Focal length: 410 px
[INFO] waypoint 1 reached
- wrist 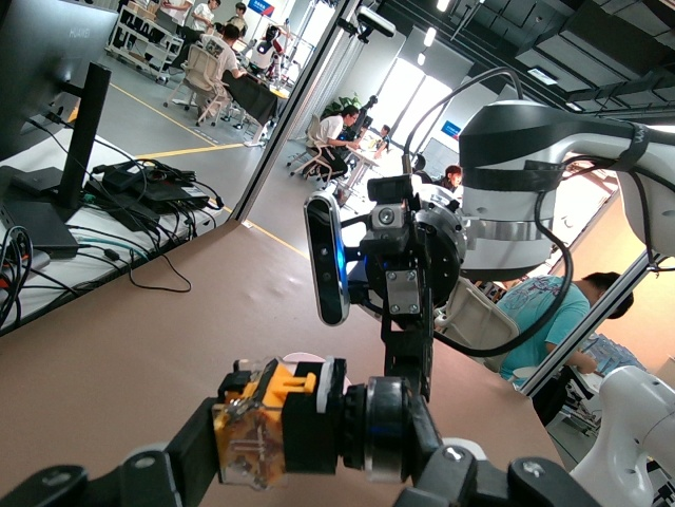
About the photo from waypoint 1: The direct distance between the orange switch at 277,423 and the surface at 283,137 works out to 128.4 centimetres.
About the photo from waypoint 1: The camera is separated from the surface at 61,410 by 54.5 centimetres.
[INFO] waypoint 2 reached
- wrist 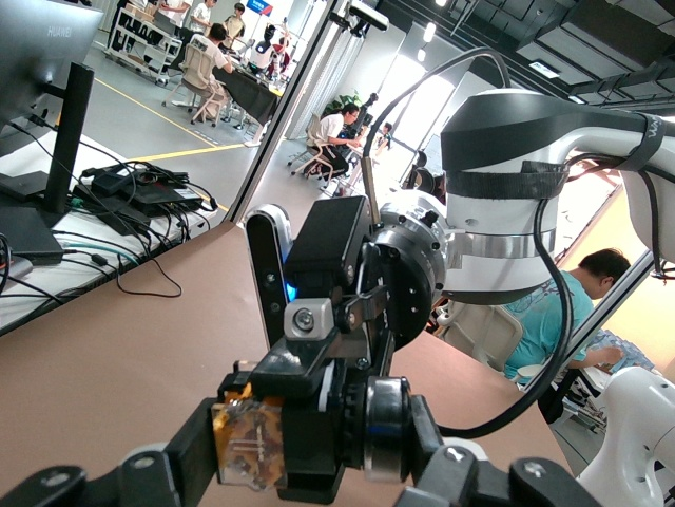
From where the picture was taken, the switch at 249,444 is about 12.8 centimetres away.
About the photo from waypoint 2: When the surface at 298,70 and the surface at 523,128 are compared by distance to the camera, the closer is the surface at 523,128.
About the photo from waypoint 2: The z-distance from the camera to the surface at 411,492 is 8.9 centimetres.
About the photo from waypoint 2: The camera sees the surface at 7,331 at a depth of 63.0 centimetres.
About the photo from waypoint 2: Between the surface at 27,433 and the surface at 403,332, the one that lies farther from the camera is the surface at 27,433.
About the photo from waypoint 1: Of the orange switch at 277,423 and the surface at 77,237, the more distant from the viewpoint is the surface at 77,237.
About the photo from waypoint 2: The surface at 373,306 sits 21.6 centimetres from the camera.
